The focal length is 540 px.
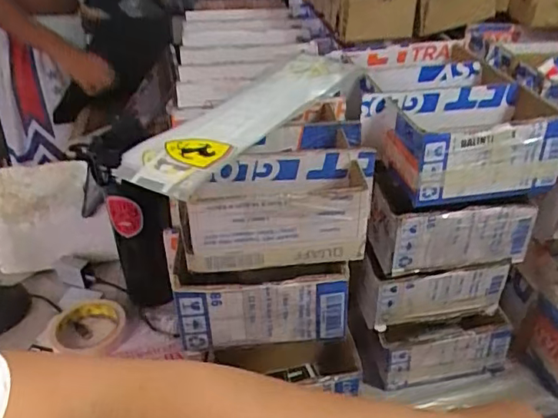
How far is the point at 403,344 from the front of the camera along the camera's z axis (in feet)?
2.006

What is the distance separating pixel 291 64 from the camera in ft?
2.023

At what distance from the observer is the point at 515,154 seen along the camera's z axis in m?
0.518

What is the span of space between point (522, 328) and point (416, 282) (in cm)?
18.5

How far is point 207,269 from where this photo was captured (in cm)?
46.1

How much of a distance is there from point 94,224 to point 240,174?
40.5 centimetres

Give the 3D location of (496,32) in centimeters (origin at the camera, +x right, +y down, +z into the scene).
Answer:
(28.7, -23.3, 71.9)

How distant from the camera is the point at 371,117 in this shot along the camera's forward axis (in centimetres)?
56.9

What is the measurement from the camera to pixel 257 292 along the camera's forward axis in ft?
1.523

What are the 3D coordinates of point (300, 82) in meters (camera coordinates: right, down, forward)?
(0.024, -0.140, 0.604)

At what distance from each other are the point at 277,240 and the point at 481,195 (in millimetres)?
224

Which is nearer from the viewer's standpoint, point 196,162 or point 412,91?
point 196,162

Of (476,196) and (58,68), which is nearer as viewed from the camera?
(476,196)

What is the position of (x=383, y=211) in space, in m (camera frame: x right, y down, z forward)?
(0.110, 0.003, 0.570)

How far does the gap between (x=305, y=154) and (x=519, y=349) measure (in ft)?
1.392

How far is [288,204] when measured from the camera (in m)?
0.430

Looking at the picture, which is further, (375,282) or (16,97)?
(16,97)

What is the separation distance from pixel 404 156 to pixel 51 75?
3.907ft

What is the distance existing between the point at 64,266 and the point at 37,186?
0.131m

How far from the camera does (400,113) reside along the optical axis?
56.4 cm

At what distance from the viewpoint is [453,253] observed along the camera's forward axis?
1.888 feet

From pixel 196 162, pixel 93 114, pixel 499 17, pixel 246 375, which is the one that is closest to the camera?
pixel 246 375

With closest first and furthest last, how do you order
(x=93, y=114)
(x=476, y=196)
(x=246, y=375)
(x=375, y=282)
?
1. (x=246, y=375)
2. (x=476, y=196)
3. (x=375, y=282)
4. (x=93, y=114)
